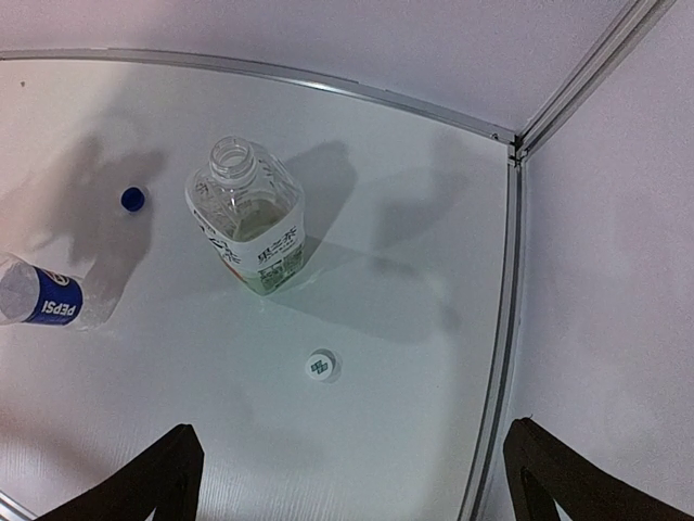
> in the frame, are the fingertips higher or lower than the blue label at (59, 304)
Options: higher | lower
lower
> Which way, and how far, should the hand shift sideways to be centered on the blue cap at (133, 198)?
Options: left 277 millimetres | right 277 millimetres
left 277 millimetres
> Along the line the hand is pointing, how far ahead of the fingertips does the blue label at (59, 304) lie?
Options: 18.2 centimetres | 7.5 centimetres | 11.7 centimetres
18.2 centimetres
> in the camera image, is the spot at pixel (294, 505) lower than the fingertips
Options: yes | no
yes
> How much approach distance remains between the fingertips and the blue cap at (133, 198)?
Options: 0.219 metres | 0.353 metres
0.353 metres
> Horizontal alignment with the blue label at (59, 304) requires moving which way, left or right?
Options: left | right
left
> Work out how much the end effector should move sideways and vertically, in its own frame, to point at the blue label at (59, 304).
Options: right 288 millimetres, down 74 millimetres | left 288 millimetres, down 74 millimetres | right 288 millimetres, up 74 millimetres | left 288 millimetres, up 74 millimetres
left 288 millimetres, down 74 millimetres
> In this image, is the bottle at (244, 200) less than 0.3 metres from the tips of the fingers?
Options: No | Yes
Yes
